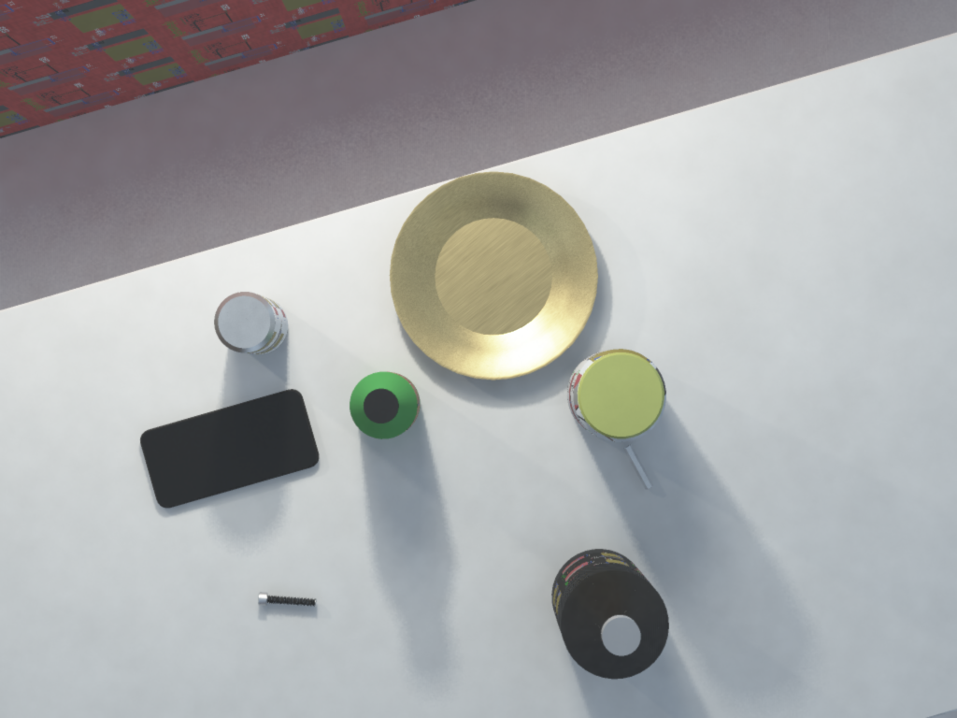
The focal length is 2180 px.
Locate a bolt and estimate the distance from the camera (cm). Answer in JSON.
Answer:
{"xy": [284, 600], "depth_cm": 199.8}

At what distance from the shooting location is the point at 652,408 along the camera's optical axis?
185.5 cm

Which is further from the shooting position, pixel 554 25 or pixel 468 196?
pixel 554 25

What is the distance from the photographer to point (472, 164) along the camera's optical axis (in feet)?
9.265

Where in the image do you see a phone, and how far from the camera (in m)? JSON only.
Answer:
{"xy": [229, 448], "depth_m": 2.000}

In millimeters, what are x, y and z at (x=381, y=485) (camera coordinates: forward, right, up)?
(2008, -89, -117)

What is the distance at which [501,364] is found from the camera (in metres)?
1.991

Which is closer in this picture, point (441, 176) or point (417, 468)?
point (417, 468)

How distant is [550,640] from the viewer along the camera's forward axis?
6.585ft

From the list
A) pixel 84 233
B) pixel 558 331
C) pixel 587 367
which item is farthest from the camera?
pixel 84 233

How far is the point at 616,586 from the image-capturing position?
5.758ft

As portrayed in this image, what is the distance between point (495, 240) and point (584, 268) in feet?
0.284

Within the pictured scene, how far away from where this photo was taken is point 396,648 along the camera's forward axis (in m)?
2.007

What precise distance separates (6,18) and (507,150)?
84.4 centimetres

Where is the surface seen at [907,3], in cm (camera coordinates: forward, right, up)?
(282.6, 55.6, 46.1)

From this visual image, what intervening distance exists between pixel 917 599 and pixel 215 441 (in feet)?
2.172

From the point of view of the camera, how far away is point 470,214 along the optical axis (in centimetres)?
200.4

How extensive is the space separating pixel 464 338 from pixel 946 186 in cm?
46.7

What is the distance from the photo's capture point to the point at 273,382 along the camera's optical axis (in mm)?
2009
